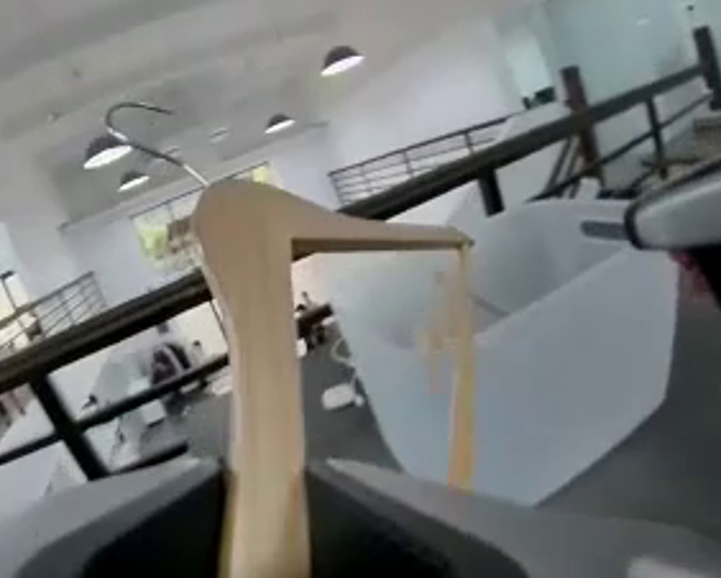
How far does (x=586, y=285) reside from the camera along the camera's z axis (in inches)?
13.32

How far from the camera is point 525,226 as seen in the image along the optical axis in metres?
0.588

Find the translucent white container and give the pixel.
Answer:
[548, 372]

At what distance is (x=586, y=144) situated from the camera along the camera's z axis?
3656 mm

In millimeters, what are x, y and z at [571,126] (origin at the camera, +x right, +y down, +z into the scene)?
(798, -574, 1338)

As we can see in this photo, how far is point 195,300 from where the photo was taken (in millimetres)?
848

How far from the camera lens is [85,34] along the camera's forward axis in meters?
2.948

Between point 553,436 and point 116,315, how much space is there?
0.855 meters

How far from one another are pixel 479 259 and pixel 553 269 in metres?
0.117

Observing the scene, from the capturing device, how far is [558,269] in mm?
584

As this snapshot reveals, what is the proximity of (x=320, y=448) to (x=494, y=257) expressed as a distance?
0.395m

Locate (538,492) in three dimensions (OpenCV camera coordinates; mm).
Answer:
(194, 211, 386)

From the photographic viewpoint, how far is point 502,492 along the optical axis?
373 mm

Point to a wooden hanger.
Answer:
(259,382)

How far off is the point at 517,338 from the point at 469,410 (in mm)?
71

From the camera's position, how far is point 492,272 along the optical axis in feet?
1.973
